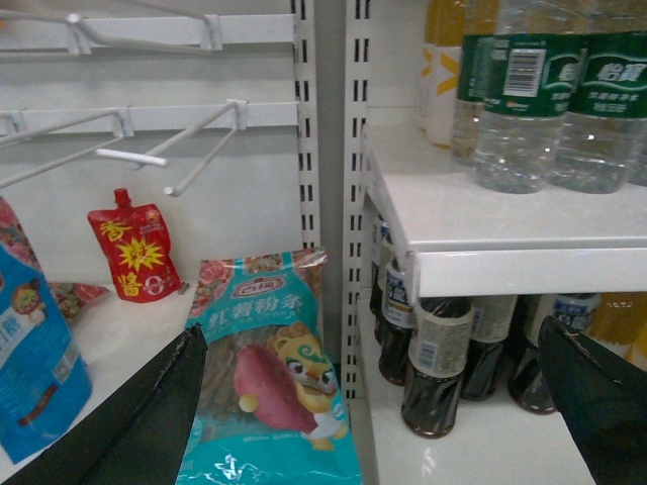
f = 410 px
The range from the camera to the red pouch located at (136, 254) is 58.5 cm.
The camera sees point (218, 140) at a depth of 56.2 cm.
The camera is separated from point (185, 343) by 8.9 cm.
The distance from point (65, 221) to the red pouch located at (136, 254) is 12.9 cm.
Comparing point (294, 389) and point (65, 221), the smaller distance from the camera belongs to point (294, 389).
